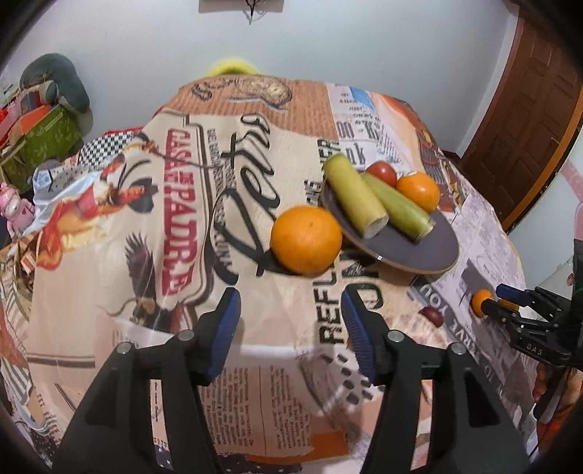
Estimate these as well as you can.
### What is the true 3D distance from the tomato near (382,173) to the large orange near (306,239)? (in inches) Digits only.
6.6

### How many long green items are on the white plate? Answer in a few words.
Two, but the plate is dark gray.

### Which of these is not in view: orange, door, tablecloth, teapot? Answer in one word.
Teapot

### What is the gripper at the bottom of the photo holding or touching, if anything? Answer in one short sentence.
The gripper at the bottom is open and isn't holding anything.

